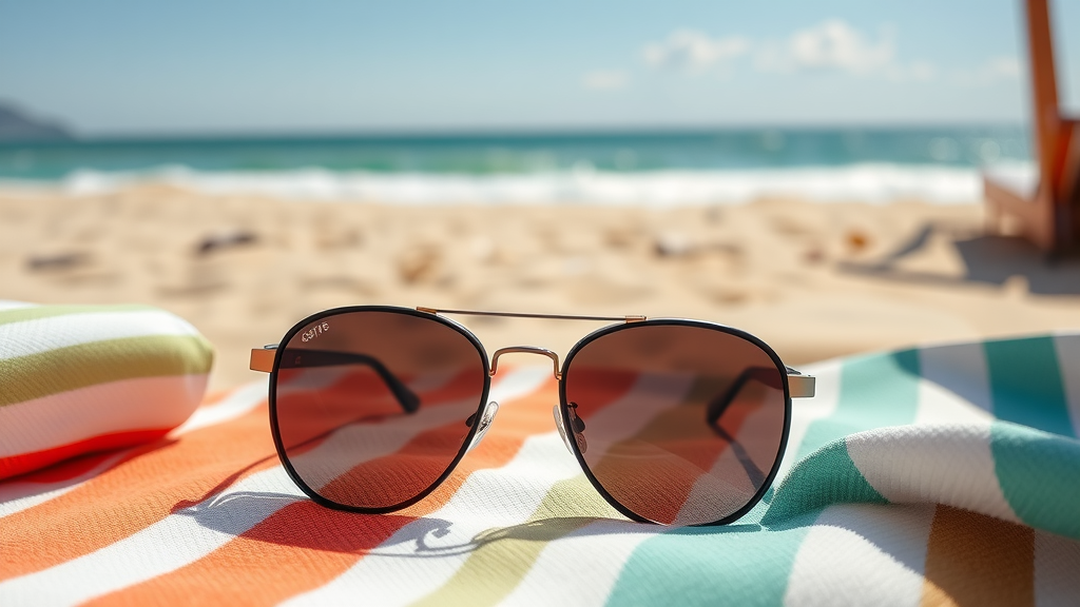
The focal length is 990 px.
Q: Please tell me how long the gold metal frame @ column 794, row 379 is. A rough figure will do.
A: 14 cm
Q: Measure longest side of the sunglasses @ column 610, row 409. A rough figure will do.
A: 13 cm
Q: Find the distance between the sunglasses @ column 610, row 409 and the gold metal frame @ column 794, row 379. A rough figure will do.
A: 6 cm
